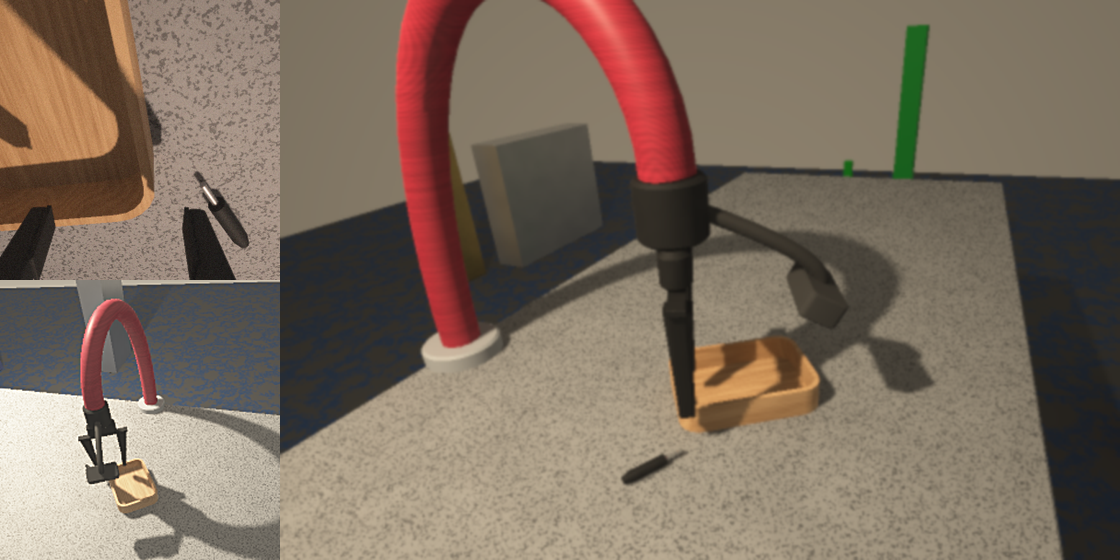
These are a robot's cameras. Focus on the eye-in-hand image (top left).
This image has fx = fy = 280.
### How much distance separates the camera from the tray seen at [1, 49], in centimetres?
Approximately 12.2 centimetres.

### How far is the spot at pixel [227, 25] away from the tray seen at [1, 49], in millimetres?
Approximately 99 millimetres.

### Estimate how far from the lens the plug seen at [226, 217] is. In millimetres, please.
Approximately 169 millimetres.

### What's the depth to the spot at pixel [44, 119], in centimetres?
Approximately 14.2 centimetres.

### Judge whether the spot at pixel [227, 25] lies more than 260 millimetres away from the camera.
Nope.

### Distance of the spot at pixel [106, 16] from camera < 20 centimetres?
Yep.

